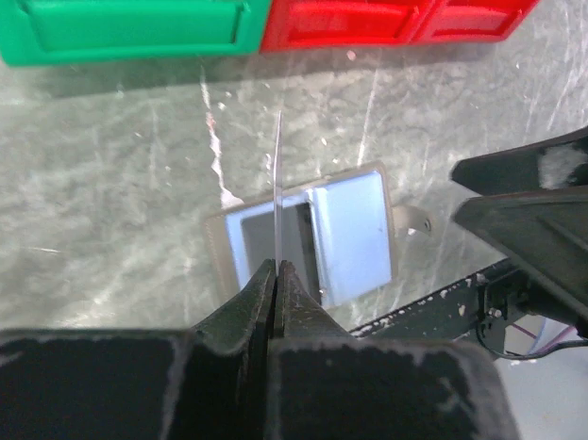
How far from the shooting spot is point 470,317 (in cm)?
40.5

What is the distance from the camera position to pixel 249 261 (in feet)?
0.816

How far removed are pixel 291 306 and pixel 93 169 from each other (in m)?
0.161

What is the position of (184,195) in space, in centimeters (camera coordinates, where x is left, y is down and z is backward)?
(6.8, -1.5, -23.1)

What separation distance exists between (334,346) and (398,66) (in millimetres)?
313

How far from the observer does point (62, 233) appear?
0.658 feet

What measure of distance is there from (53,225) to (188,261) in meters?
0.077

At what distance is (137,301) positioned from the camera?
0.740ft

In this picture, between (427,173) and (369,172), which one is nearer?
(369,172)

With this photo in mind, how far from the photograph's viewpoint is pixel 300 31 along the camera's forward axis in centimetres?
21.2

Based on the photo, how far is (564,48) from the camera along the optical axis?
1.400ft

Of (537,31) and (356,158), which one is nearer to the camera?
(356,158)

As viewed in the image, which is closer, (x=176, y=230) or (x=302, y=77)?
(x=176, y=230)

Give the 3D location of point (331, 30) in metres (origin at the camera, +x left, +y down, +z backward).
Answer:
(-0.023, -0.114, -0.222)

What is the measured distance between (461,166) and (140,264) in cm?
21.0

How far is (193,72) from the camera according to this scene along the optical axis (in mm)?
223

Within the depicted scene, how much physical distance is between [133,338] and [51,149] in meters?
0.199

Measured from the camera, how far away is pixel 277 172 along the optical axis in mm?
258

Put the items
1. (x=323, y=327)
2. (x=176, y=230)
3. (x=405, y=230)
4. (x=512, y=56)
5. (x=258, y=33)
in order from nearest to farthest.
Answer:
(x=323, y=327), (x=258, y=33), (x=176, y=230), (x=405, y=230), (x=512, y=56)

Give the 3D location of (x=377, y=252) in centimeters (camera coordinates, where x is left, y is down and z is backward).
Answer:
(-6.9, 2.8, -30.9)

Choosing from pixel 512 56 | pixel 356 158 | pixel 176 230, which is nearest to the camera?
pixel 176 230

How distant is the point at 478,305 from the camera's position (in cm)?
41.0

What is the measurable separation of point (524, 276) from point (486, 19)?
293mm
